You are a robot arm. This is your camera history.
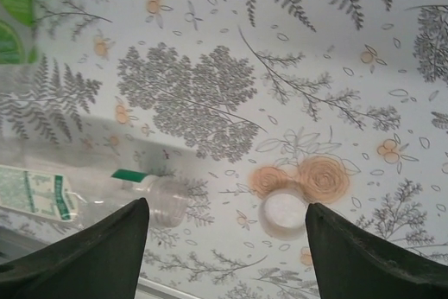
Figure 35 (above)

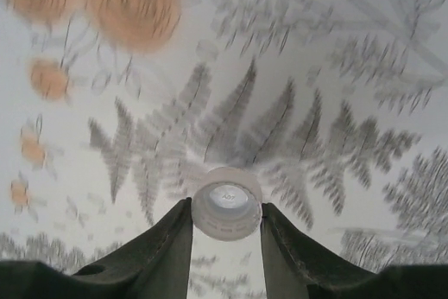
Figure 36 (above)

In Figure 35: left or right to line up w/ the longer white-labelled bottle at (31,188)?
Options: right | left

left

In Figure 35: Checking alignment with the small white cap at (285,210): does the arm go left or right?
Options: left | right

right

